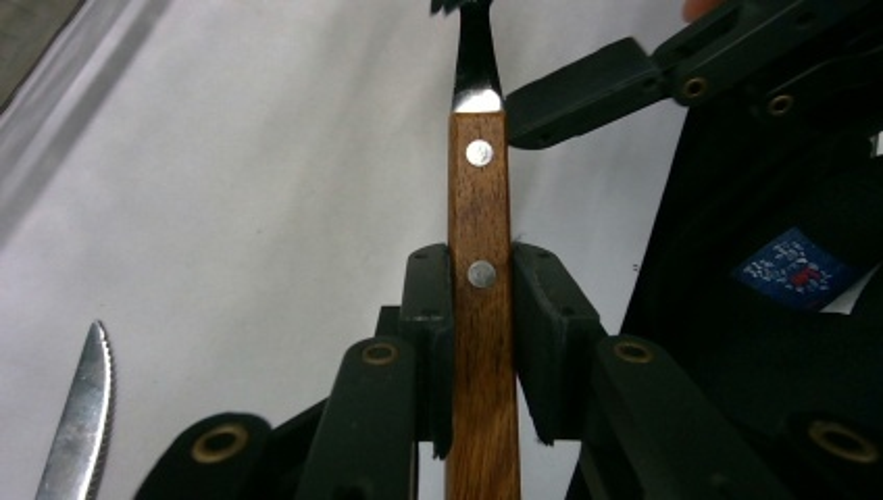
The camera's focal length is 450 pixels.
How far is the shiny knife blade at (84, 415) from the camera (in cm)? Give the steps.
Actual size ≈ 1.4 cm
Opposite edges: (65, 409), (109, 423)
Size in pixels = √((109 − 65)² + (423 − 409)²) = 46 px
Depth = focal length × actual size / size in pixels = 450 × 1.4 / 46 = 13.7 cm
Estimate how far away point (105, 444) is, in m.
0.146
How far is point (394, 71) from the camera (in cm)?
18.8
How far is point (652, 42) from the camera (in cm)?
21.1
